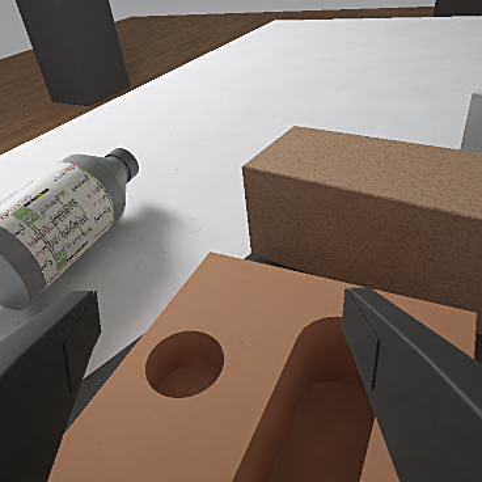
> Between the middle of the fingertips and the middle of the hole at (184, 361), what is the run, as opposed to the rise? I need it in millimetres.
28 mm
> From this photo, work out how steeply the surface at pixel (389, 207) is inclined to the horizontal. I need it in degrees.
90°
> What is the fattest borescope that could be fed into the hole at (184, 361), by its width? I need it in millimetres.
31 mm
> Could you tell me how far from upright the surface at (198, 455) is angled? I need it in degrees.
90°
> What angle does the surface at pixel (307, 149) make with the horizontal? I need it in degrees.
0°
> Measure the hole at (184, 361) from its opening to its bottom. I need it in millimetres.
21 mm
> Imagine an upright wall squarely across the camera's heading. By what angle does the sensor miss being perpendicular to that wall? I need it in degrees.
53°
